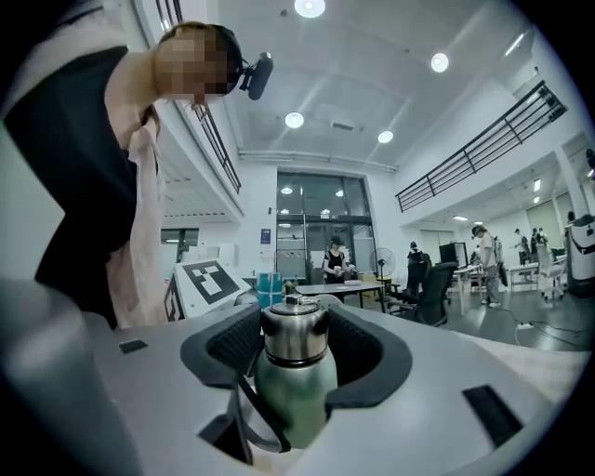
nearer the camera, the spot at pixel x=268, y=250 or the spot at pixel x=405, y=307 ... spot at pixel x=405, y=307
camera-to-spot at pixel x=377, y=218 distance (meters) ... 4.6
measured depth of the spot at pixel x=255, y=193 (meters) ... 4.3
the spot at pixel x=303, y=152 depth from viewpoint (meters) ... 4.4
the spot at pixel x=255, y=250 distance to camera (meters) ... 3.9
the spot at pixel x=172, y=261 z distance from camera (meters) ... 3.8
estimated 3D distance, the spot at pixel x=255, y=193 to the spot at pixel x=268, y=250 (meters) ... 1.9
